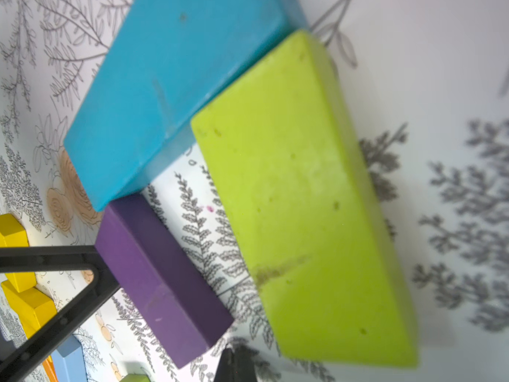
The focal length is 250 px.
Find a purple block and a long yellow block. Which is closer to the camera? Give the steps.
Purple block: at (179, 306), depth ≈ 8.4 cm
Long yellow block: at (7, 229), depth ≈ 20.0 cm
Depths: 8.4 < 20.0
Closer: purple block
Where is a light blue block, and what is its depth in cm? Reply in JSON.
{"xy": [187, 43], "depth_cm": 5.3}
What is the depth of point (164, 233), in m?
0.095
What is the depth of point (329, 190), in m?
0.045
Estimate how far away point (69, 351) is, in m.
0.205
